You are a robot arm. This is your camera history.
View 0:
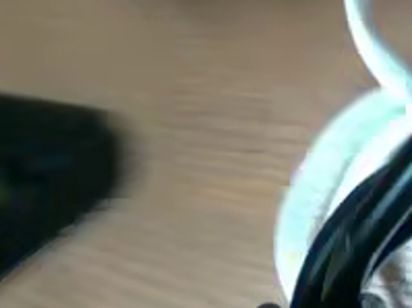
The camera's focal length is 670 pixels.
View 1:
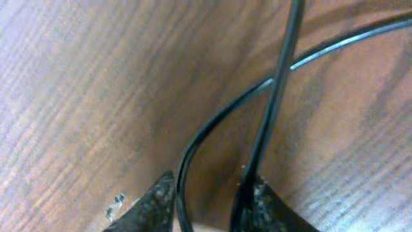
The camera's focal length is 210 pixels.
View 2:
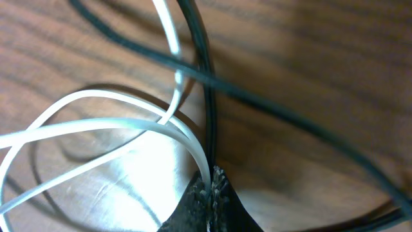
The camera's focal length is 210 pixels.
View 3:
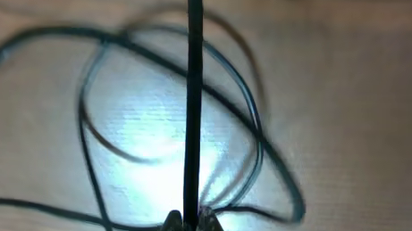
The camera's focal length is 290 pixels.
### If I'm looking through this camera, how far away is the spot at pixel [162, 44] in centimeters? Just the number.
18.4

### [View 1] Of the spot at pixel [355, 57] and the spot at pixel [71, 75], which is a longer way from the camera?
spot at pixel [71, 75]

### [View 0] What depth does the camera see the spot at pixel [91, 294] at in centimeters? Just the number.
28.2

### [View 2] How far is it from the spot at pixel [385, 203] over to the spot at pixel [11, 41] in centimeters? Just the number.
18.6

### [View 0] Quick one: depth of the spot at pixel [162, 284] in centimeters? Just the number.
25.7

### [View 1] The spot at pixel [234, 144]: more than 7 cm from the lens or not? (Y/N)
Y

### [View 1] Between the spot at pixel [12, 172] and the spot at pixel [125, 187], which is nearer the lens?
spot at pixel [125, 187]

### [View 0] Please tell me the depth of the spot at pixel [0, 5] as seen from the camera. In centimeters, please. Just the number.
29.9

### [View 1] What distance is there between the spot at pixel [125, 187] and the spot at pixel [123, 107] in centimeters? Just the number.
4.5

